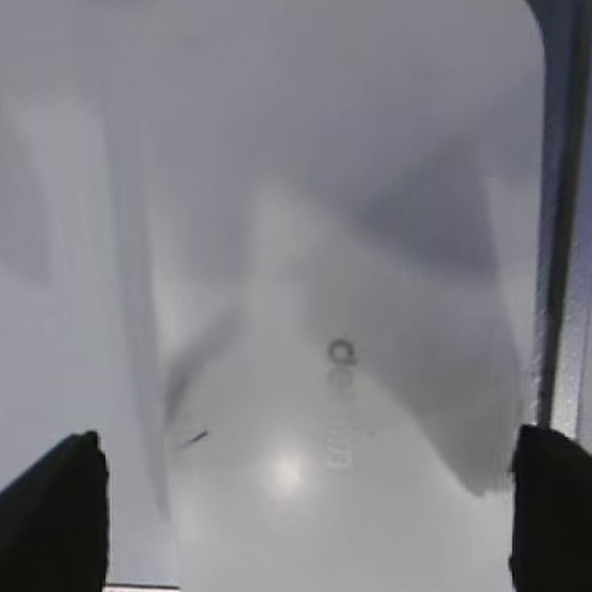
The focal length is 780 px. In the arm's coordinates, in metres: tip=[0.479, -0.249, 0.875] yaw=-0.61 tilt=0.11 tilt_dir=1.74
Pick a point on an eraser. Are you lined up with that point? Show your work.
Eraser: pixel (342, 315)
Where the gripper would land: (312, 423)
Gap right in the image ≈ 0.006 m
Gap up in the image ≈ 0.020 m
Image right, in the arm's axes = (cos(yaw), sin(yaw)) = (cos(-0.61), sin(-0.61)) = (0.820, -0.573)
Image up, in the arm's axes = (-sin(yaw), cos(yaw)) = (0.573, 0.820)
Move = gap right · image right + gap up · image up = 0.006 · (0.820, -0.573) + 0.020 · (0.573, 0.820) = (0.016, 0.013) m
Target = tip + move = (0.479, -0.249) + (0.016, 0.013) = (0.495, -0.236) m
Distance to move = √(0.016² + 0.013²) = 0.021 m
Lined up (within 0.02 m)? 0.021 ≥ 0.02, so no
